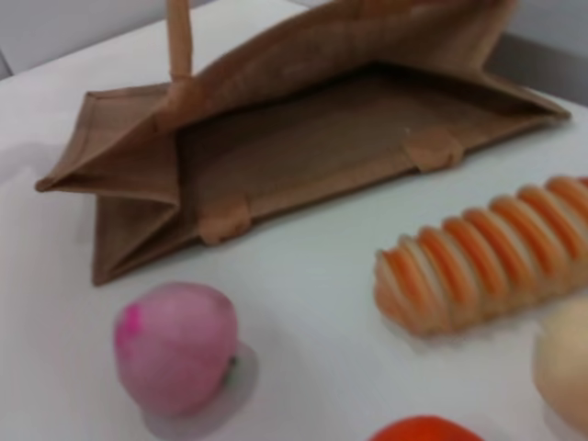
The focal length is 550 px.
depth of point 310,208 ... 14.5 inches
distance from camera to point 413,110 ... 17.0 inches
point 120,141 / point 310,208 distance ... 5.2 inches
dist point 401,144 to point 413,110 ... 2.0 inches
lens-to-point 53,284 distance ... 14.0 inches
